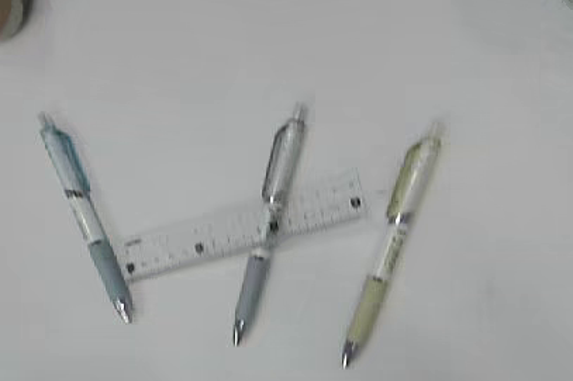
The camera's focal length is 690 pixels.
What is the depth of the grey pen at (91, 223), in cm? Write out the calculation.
Real size ~ 14.3 cm
Endpoints: (47, 116), (130, 317)
Size in the image = sqrt((130 - 47)**2 + (317 - 116)**2) = 217 px
Distance = focal length * real size / size in the image = 690 * 14.3 / 217 = 45.5 cm
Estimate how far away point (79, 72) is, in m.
0.448
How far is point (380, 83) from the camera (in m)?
0.394
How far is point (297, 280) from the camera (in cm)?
40.2
